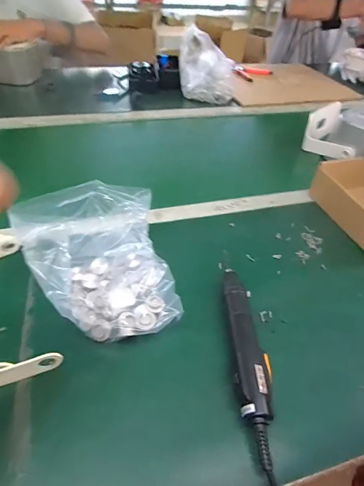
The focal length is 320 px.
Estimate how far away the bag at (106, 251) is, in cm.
40.0
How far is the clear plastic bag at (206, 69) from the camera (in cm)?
99.2
